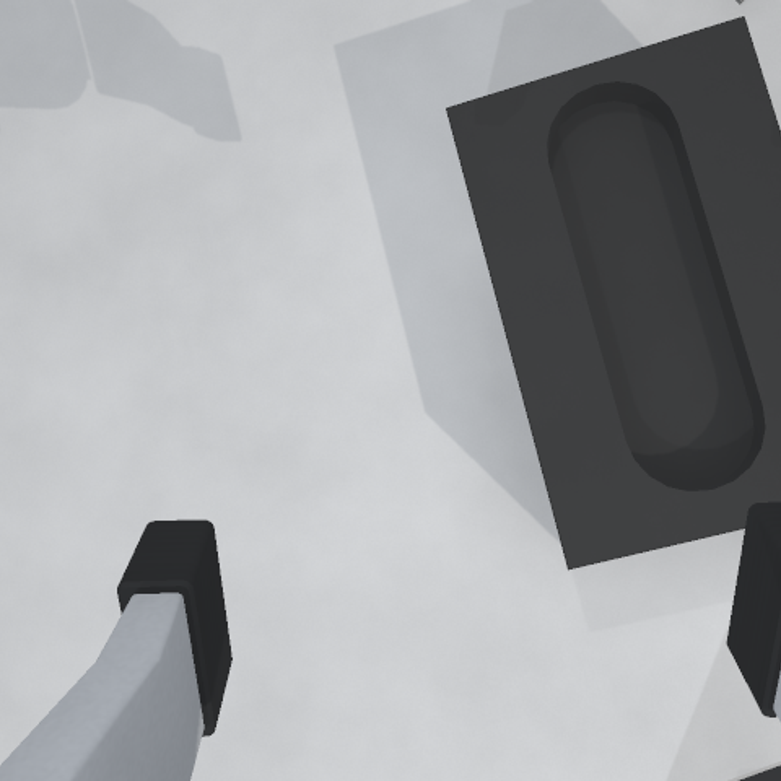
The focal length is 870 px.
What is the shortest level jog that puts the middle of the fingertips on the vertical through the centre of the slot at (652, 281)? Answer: Approx. 8 cm
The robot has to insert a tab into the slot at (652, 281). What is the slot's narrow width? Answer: Approx. 4 cm
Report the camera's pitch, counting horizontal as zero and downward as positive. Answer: Approx. 78°
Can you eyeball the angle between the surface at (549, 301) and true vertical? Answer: Approx. 90°
